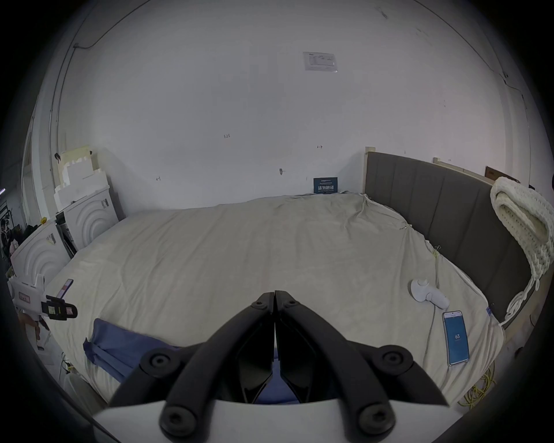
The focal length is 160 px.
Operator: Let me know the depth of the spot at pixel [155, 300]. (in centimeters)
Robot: 36.4cm.
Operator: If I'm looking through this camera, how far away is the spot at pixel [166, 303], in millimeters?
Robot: 363mm.
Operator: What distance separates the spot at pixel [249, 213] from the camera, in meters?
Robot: 0.874m.
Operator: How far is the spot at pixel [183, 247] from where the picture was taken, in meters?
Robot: 0.614m.
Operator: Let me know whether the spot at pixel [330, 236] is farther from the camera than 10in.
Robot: Yes.
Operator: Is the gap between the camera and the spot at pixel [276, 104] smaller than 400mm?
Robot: No.
